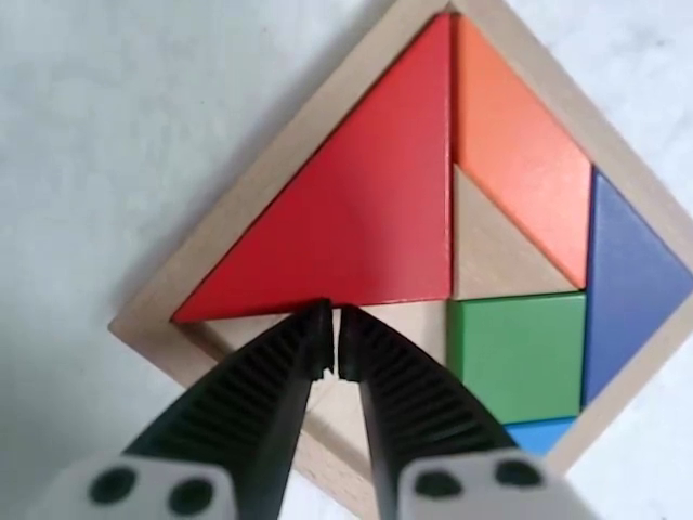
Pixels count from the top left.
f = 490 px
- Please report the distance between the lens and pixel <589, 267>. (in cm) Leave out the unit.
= 12.9
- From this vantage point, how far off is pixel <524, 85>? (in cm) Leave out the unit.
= 12.0
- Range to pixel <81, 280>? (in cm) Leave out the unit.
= 12.0
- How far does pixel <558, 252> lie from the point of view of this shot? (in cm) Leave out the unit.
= 12.7
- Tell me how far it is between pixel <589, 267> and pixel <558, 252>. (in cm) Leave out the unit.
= 1.0
